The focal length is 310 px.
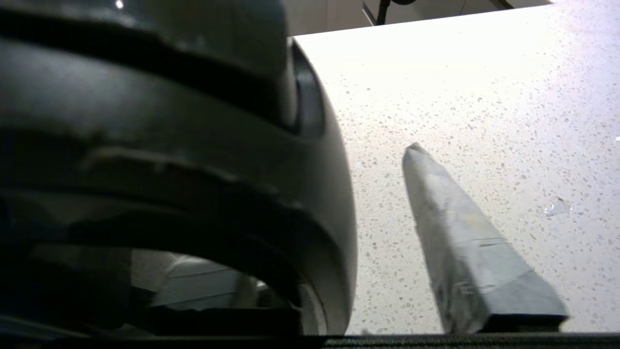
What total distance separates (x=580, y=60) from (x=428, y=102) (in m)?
0.188

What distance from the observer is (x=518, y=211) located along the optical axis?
0.806ft

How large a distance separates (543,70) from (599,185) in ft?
0.504

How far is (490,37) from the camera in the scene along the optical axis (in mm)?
380

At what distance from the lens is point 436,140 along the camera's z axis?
300mm

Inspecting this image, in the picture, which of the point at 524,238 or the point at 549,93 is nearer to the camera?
the point at 524,238

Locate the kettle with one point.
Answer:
(169, 160)

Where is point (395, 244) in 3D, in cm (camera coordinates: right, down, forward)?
(6.5, 5.2, 23.9)

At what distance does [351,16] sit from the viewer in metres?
1.238

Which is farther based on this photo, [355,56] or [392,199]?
[355,56]

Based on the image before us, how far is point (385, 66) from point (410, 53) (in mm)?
39

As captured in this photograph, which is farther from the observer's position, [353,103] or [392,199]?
[353,103]

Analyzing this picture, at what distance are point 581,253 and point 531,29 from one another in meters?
0.304

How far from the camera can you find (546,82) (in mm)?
330

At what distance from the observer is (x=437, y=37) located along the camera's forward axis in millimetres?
390

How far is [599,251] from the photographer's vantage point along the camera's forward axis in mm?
221

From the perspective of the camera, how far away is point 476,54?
364mm

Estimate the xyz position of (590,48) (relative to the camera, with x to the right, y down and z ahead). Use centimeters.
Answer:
(32.6, -15.0, 35.7)
